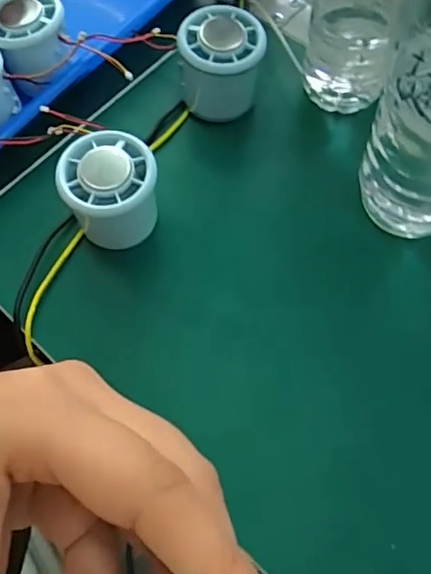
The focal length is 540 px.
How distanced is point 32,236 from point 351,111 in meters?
0.239

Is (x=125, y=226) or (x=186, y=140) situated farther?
(x=186, y=140)

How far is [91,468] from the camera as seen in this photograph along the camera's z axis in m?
0.131

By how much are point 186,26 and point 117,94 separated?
0.266ft

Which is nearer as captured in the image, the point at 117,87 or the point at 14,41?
the point at 14,41

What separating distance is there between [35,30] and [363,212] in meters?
0.249

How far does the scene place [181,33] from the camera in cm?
34.0

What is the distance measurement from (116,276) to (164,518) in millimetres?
243

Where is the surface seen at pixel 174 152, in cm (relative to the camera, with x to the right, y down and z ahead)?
(-2.9, -9.6, 37.7)

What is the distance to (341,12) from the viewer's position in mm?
346

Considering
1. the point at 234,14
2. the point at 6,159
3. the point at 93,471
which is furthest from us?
the point at 6,159

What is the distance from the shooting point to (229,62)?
0.329m

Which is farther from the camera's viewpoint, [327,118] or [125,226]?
[327,118]

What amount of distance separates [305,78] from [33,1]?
19.8 centimetres

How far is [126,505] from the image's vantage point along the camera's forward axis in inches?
5.08

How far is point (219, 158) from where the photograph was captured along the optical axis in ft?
1.230

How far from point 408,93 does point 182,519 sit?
0.692ft

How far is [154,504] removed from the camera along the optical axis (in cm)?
12.8

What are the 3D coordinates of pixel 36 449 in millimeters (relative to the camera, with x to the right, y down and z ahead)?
(-43, 39, 134)

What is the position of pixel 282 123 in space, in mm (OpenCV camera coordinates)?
(49, -119, 385)

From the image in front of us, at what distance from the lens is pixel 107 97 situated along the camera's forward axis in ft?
1.300

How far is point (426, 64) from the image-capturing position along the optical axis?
22.7cm

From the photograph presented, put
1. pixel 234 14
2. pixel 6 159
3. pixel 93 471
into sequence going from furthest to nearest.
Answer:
pixel 6 159
pixel 234 14
pixel 93 471
